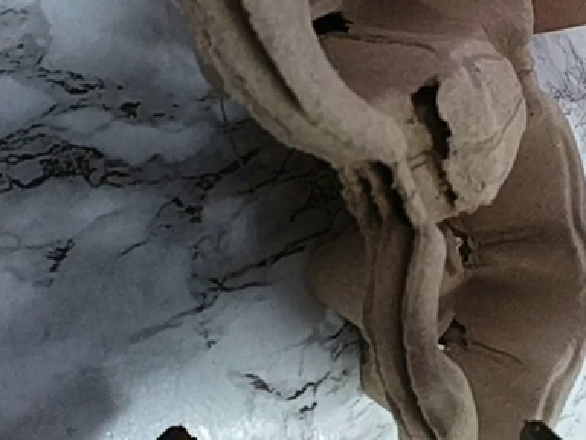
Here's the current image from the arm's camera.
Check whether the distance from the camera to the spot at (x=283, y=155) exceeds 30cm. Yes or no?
no
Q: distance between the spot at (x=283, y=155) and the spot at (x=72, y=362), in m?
0.077m
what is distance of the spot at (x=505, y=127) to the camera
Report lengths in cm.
10.3cm
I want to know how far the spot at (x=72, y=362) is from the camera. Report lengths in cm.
10.3cm
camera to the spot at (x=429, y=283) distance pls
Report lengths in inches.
3.7in
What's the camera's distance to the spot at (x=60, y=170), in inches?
4.0in
